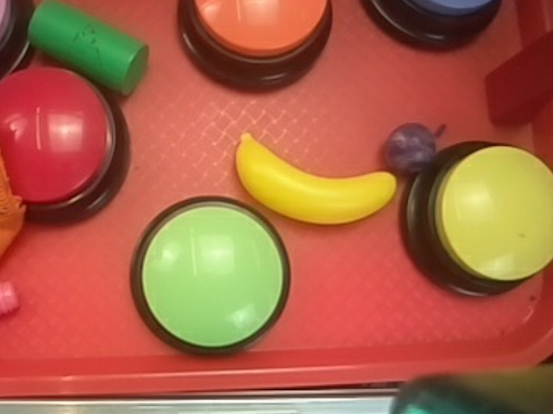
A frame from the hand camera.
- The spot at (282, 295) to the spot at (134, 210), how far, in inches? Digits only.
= 3.7
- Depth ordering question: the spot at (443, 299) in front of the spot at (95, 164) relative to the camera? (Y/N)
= N.
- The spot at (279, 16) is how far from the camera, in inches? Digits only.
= 10.9
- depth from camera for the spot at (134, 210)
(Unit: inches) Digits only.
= 11.2
